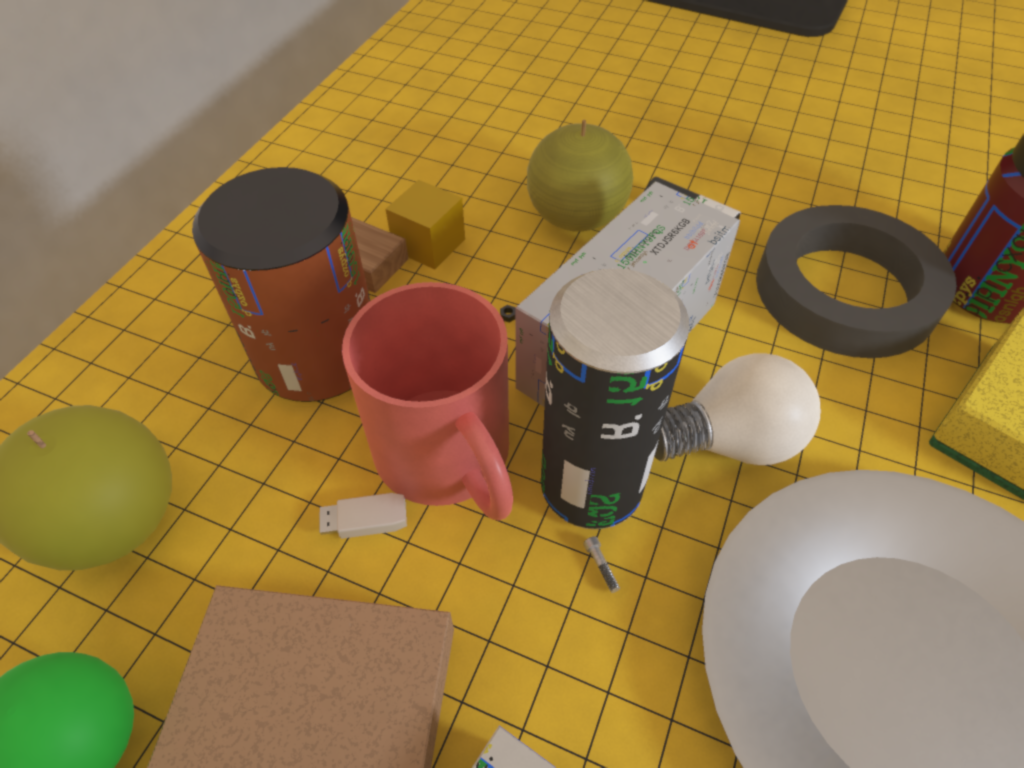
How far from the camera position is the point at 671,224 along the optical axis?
0.401 meters

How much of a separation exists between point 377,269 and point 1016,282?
14.82 inches

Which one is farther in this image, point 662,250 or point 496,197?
point 496,197

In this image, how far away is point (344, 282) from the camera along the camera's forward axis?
0.361 m

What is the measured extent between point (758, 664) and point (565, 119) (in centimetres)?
43.4

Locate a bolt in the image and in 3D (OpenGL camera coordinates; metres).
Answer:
(601, 562), at (0.043, -0.085, -0.347)

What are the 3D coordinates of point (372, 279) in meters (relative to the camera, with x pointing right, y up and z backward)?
(-0.087, 0.066, -0.454)

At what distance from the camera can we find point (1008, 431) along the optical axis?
35.5 cm

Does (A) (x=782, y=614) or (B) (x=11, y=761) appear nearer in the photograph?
(B) (x=11, y=761)

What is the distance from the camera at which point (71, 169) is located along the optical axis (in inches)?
22.41

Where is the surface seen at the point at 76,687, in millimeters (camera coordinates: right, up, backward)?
(-163, -114, -272)

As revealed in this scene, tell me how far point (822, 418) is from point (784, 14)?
0.451 metres

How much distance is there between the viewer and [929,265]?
0.444 meters

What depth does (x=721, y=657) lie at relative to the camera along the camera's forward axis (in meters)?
0.310

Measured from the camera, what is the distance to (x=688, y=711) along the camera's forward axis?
1.023 ft

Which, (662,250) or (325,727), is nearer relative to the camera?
(325,727)

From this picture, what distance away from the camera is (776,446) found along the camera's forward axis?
35.1cm

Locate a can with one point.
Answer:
[607, 392]

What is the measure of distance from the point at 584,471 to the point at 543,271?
19.5cm
